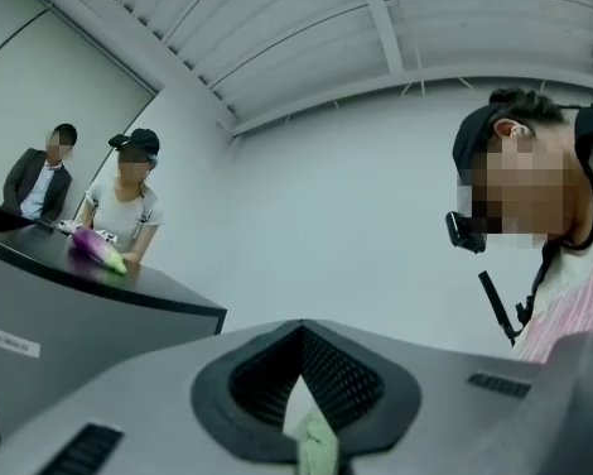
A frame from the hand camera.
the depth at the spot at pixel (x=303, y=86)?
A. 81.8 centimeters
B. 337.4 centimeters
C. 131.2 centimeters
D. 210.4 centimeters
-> C. 131.2 centimeters
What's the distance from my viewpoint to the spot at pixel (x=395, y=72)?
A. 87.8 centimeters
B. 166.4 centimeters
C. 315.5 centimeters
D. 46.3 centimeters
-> A. 87.8 centimeters
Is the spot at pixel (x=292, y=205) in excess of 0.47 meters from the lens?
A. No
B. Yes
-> B. Yes
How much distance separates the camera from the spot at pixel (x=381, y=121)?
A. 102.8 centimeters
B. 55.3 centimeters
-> A. 102.8 centimeters
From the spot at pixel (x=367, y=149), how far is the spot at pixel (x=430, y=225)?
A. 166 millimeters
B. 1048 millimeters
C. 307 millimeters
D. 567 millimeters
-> D. 567 millimeters
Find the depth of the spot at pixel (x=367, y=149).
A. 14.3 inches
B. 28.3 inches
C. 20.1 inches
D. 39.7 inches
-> D. 39.7 inches
